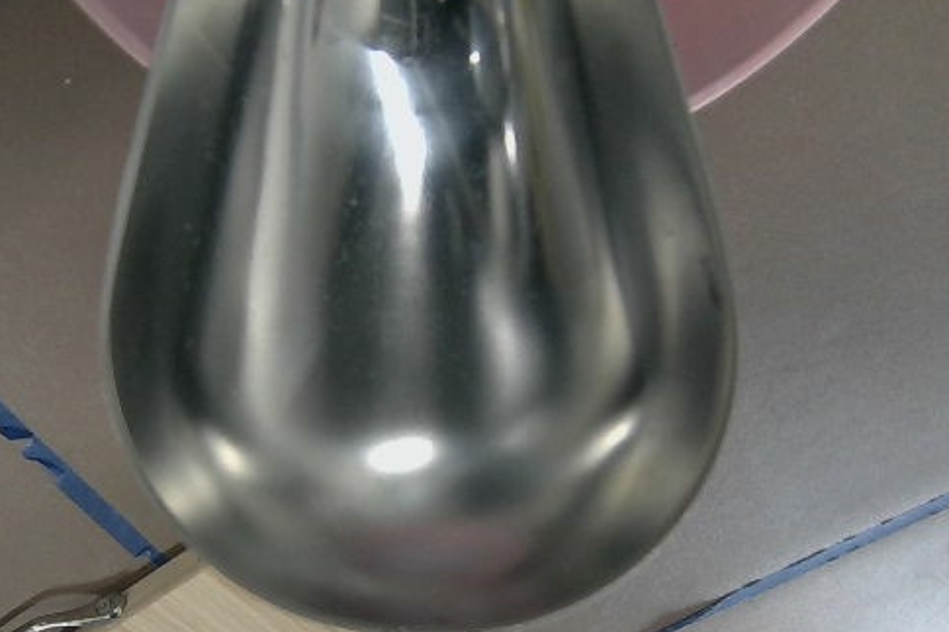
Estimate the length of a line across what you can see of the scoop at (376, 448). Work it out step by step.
True size ≈ 7.6 cm
Edge pixels: (132, 448), (719, 448)
Apparent size = 719 − 132 = 587 px
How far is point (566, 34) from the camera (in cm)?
9.5
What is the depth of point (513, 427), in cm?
9.6
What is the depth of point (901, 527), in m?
0.430
